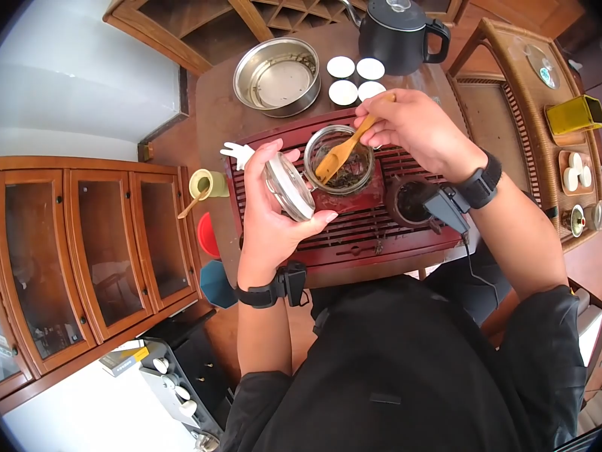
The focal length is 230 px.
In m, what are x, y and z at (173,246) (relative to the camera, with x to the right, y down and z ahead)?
(-0.748, 0.118, 1.213)

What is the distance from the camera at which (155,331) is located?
1008 millimetres

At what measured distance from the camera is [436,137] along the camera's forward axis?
0.595 feet

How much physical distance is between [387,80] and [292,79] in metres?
0.194

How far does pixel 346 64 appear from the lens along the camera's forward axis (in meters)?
0.367

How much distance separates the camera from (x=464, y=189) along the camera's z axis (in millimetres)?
191

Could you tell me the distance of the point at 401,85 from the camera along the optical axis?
1.272 feet

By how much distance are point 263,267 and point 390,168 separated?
0.258 metres

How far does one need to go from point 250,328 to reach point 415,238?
0.306 metres

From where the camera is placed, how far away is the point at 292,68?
0.404 metres

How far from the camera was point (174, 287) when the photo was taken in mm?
1207

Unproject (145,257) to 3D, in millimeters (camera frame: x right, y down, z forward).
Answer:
(-741, 145, 917)

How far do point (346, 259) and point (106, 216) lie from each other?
1382 mm

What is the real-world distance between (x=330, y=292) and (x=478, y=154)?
45.6 cm

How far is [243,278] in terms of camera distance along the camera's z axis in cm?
29.3

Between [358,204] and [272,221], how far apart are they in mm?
182

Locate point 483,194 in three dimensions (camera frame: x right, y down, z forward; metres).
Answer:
(0.179, -0.032, 0.174)

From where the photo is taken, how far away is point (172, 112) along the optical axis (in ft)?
3.752
